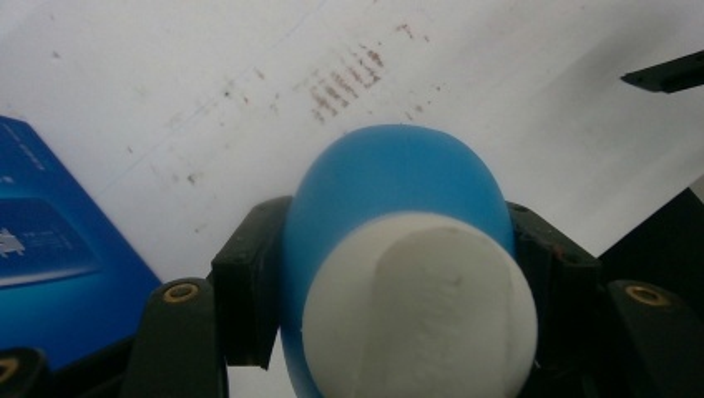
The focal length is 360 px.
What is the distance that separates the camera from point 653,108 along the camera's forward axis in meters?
0.286

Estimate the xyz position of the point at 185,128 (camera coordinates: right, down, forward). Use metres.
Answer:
(-0.138, -0.059, 0.296)

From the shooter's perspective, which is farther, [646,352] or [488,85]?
[488,85]

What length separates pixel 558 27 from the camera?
28.7cm

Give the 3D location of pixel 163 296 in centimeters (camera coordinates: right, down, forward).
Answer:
(-3.5, 1.8, 6.7)

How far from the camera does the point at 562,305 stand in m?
0.073

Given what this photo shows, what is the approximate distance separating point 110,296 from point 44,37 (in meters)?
0.230

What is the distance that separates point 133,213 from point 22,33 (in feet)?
0.581

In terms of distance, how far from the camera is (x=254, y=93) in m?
0.294

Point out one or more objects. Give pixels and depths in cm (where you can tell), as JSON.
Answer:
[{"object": "white cap", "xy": [420, 312], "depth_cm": 5.6}, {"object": "blue shoulder", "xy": [391, 178]}]

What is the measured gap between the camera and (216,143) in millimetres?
295

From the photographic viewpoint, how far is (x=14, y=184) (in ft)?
0.778

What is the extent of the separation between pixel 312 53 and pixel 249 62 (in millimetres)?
52

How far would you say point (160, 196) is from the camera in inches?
11.69

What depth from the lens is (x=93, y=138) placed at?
29.8 centimetres

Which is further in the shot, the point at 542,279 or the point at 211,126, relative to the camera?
the point at 211,126

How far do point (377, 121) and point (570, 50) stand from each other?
165 millimetres

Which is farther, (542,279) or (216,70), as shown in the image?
(216,70)
